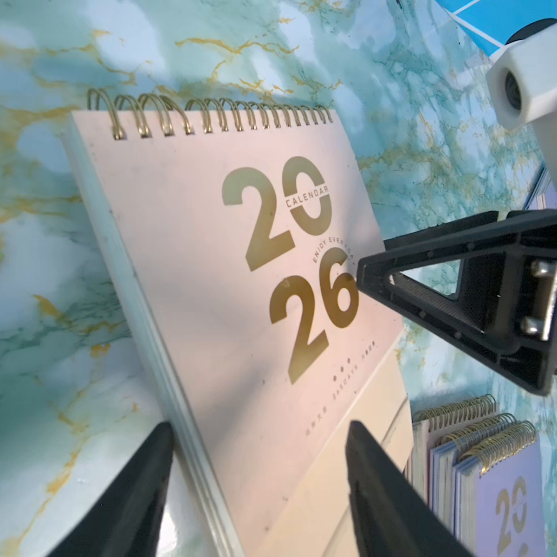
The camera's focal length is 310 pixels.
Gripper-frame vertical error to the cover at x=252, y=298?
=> Up by 0.021 m
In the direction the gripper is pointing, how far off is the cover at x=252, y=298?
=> 0.040 m
